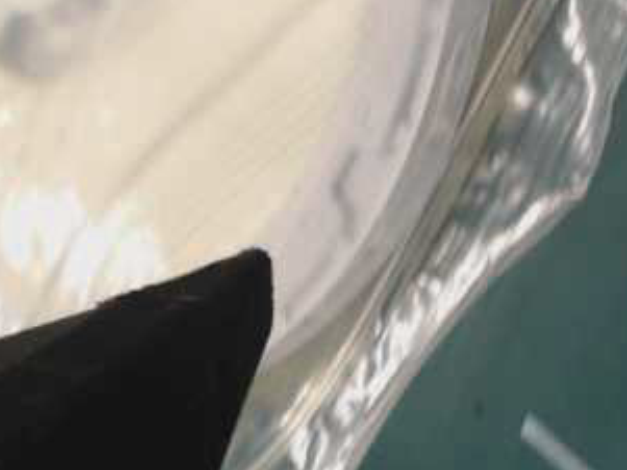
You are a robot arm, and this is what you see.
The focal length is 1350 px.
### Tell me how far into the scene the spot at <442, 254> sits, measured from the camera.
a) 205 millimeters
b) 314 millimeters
a)

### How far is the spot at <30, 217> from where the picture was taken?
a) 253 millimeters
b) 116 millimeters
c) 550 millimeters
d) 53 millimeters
a)

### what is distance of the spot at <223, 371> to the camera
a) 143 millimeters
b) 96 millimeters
a)

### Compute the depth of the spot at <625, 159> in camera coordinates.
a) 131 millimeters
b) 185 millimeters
b)

